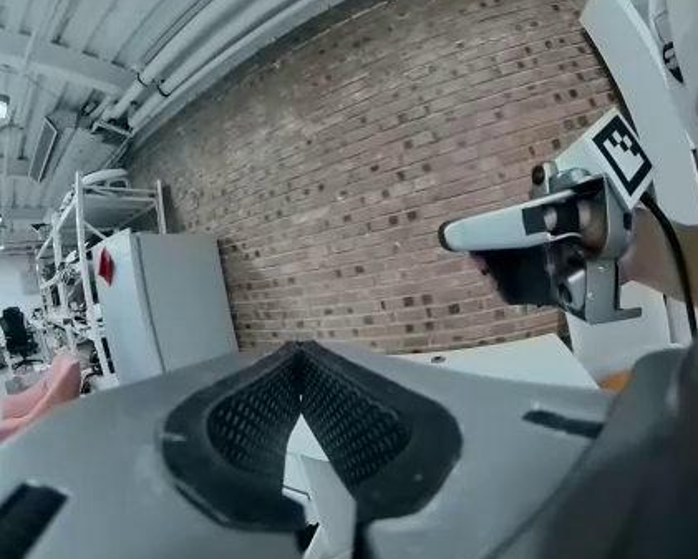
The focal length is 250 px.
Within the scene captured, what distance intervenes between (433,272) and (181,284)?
46.05 inches

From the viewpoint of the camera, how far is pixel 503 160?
898 mm

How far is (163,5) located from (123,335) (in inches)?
77.98

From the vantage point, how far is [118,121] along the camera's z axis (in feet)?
3.839

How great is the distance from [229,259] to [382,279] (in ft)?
2.973

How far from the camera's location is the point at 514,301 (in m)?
0.236

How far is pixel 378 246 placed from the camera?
1.126m

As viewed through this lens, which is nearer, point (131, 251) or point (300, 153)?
point (131, 251)

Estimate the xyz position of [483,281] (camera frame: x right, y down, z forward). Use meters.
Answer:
(0.555, 0.023, 1.030)

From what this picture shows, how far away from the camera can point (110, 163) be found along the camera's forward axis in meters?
1.529

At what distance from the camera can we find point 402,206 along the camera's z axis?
1.058 metres

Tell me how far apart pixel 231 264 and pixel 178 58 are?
1526mm

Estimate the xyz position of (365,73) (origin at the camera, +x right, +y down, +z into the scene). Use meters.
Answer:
(0.124, -0.957, 0.949)

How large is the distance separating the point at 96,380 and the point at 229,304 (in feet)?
4.137

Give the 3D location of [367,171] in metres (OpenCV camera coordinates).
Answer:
(0.095, -0.477, 1.064)

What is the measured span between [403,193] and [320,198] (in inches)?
15.33

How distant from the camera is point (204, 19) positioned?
26.14 inches

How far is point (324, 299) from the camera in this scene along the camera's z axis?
49.69 inches

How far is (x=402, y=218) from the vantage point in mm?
1069

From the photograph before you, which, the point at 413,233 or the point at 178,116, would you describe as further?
the point at 178,116

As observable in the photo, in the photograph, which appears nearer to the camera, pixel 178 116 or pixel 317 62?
pixel 317 62
